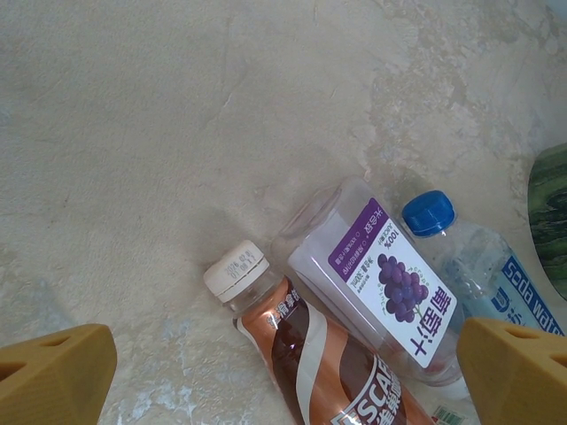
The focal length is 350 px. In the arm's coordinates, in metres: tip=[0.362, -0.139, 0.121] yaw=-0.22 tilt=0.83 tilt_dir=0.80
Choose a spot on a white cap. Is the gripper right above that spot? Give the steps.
White cap: pixel (233, 274)
Where the gripper would land: (184, 313)
Gap right in the picture ≈ 0.014 m
Gap up in the picture ≈ 0.020 m
Picture right, in the arm's axes = (cos(yaw), sin(yaw)) = (cos(-0.22), sin(-0.22)) = (0.976, -0.218)
Picture up, in the arm's axes = (-sin(yaw), cos(yaw)) = (0.218, 0.976)
Move = gap right × picture right + gap up × picture up = 0.014 × (0.976, -0.218) + 0.020 × (0.218, 0.976) = (0.018, 0.016) m
Goal = tip + move = (0.362, -0.139) + (0.018, 0.016) = (0.380, -0.123) m
Length of the move = √(0.018² + 0.016²) = 0.024 m
Lined up (within 0.02 m)? 0.024 ≥ 0.02, so no
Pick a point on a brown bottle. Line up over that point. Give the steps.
Brown bottle: pixel (331, 381)
Where the gripper would land: (184, 313)
Gap right in the picture ≈ 0.057 m
Gap up in the picture ≈ -0.029 m
Picture right, in the arm's axes = (cos(yaw), sin(yaw)) = (cos(-0.22), sin(-0.22)) = (0.976, -0.218)
Picture up, in the arm's axes = (-sin(yaw), cos(yaw)) = (0.218, 0.976)
Move = gap right × picture right + gap up × picture up = 0.057 × (0.976, -0.218) + (-0.029) × (0.218, 0.976) = (0.049, -0.041) m
Goal = tip + move = (0.362, -0.139) + (0.049, -0.041) = (0.411, -0.180) m
Length of the move = √(0.049² + (-0.041)²) = 0.064 m
Lined up to begin with (within 0.02 m)? 0.064 ≥ 0.02, so no
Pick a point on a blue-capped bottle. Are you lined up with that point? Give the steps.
Blue-capped bottle: pixel (471, 257)
Where the gripper would land: (184, 313)
Gap right in the picture ≈ 0.175 m
Gap up in the picture ≈ 0.034 m
Picture right, in the arm's axes = (cos(yaw), sin(yaw)) = (cos(-0.22), sin(-0.22)) = (0.976, -0.218)
Picture up, in the arm's axes = (-sin(yaw), cos(yaw)) = (0.218, 0.976)
Move = gap right × picture right + gap up × picture up = 0.175 × (0.976, -0.218) + 0.034 × (0.218, 0.976) = (0.178, -0.005) m
Goal = tip + move = (0.362, -0.139) + (0.178, -0.005) = (0.540, -0.144) m
Length of the move = √(0.178² + (-0.005)²) = 0.178 m
Lined up (within 0.02 m)? 0.178 ≥ 0.02, so no
